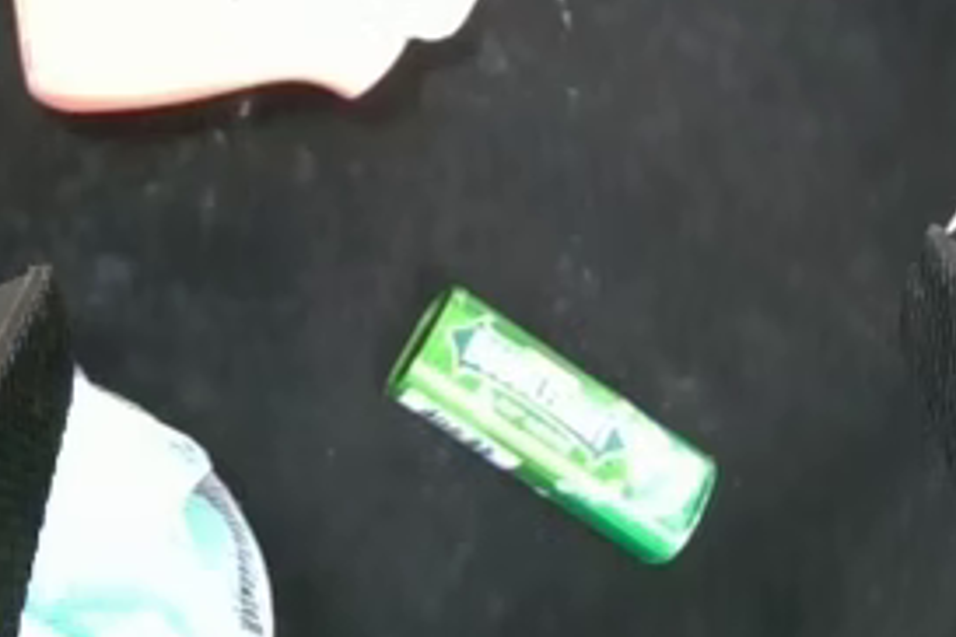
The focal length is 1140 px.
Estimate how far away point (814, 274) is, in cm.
32.8
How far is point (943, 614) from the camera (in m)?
0.313
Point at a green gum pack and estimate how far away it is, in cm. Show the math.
Pixel: (481, 379)
Endpoints: (415, 336), (697, 518)
Apparent size = √((697 − 415)² + (518 − 336)²) = 336 px
Physical size ≈ 8.2 cm
Depth = focal length × physical size ÷ apparent size = 1140 × 8.2 ÷ 336 = 27.8 cm
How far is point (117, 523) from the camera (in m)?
0.157
